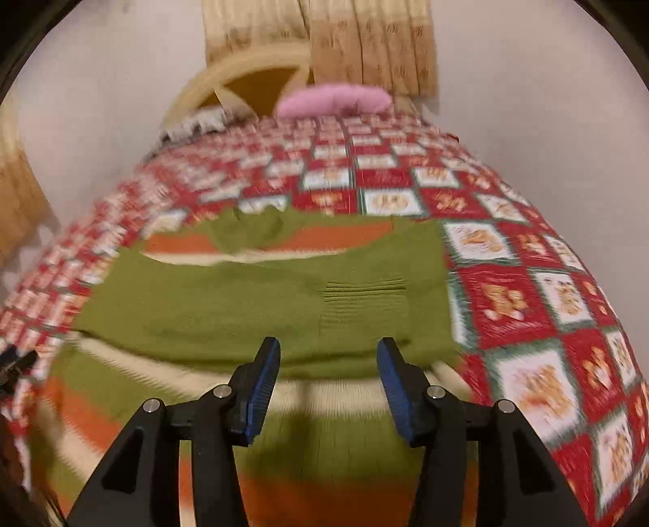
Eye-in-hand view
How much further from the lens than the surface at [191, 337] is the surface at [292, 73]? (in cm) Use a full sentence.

Taking the surface at [191, 337] as the reference, the surface at [292, 73] is farther away by 96.3 cm.

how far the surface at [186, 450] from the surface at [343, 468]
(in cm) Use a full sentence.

The surface at [186, 450] and the surface at [343, 468] sit about 9.7 cm from each other.

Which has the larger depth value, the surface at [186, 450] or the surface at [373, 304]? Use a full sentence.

Ranking the surface at [186, 450] and the surface at [373, 304] by depth, the farther comes out as the surface at [373, 304].

